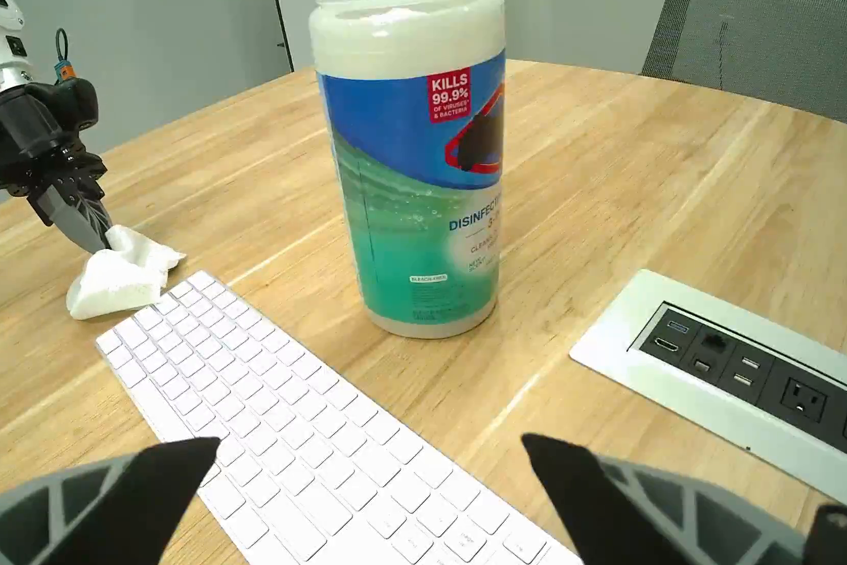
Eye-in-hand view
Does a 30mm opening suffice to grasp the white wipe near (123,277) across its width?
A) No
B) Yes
A) No
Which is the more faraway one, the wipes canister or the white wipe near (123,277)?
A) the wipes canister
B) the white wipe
B) the white wipe
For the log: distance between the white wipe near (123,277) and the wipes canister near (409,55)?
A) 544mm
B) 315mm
B) 315mm
